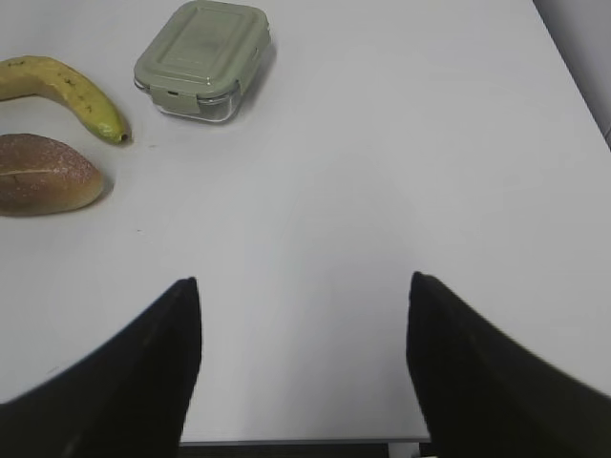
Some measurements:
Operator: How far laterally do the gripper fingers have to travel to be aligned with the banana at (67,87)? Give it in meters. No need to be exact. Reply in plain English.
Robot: The left/right gap between the gripper fingers and the banana at (67,87) measures 0.22 meters left.
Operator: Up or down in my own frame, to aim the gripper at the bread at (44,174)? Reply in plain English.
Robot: In the gripper's frame, pointing straight at the bread at (44,174) requires the gripper to move down.
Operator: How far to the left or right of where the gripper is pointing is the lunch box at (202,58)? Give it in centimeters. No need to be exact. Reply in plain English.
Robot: The lateral offset of the lunch box at (202,58) from the gripper fingertips is 9 centimeters left.
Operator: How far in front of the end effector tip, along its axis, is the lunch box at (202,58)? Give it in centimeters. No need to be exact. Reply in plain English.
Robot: The axial distance from the jaws to the lunch box at (202,58) is 37 centimeters.
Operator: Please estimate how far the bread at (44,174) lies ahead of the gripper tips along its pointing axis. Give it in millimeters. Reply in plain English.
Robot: The approach-axis offset between the TCP and the bread at (44,174) is 262 millimeters.
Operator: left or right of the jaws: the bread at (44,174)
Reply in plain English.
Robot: To reach the bread at (44,174), the hand has to go left.
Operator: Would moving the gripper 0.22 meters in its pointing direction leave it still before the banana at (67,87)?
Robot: yes
